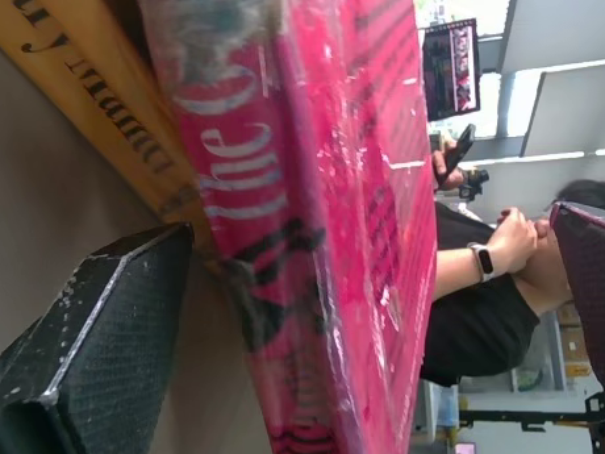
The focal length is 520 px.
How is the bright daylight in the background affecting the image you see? The windows look overexposed.
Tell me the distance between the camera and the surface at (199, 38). Roughly 7.6cm
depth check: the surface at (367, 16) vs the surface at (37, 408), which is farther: The surface at (367, 16)
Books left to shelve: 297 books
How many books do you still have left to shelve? 297 books
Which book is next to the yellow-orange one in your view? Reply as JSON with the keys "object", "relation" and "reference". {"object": "pink book", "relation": "next to", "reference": "yellow-orange book"}
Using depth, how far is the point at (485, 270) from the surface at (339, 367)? Roughly 92.3cm
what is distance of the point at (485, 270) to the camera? Roughly 95.7cm
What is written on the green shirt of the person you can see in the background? The shirt of the person in the background is black, not green.
